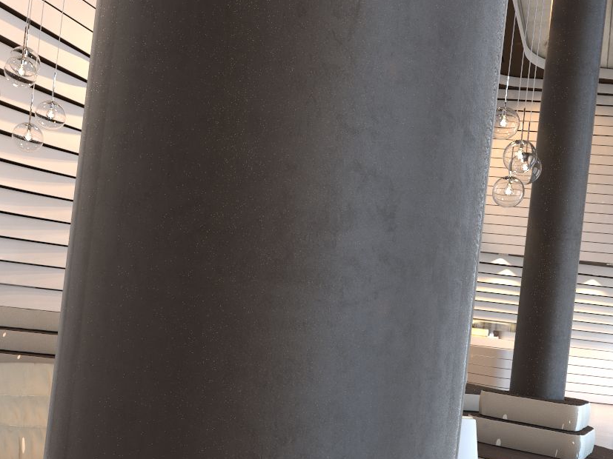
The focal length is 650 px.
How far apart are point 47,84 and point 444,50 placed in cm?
494

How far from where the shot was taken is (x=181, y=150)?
1.53 feet

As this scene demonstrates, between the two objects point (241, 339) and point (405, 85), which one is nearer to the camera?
point (241, 339)

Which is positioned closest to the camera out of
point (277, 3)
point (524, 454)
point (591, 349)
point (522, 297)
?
point (277, 3)

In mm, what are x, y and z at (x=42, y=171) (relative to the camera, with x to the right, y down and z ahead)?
(-2060, -446, 5215)

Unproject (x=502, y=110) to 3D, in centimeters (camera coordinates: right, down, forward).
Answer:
(103, -61, 351)

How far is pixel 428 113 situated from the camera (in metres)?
0.49

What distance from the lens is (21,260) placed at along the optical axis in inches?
203

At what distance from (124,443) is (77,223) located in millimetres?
185

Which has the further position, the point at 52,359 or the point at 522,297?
the point at 52,359

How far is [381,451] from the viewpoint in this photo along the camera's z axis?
1.48 feet

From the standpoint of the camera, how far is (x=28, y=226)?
5.15m

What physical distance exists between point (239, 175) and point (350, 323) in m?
0.13

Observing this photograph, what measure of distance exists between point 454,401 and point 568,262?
4341 millimetres

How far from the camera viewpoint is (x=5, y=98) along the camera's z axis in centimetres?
473

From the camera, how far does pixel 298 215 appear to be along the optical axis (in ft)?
1.47

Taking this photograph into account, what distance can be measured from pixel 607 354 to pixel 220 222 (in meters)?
14.4

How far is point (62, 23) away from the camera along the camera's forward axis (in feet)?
16.2

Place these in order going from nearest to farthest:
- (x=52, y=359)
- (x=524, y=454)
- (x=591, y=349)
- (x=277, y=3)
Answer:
(x=277, y=3), (x=524, y=454), (x=52, y=359), (x=591, y=349)

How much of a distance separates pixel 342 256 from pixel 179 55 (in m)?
0.18

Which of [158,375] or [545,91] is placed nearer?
[158,375]

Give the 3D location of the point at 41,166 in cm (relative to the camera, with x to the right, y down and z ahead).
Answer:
(-201, -47, 508)

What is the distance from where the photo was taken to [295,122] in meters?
0.46
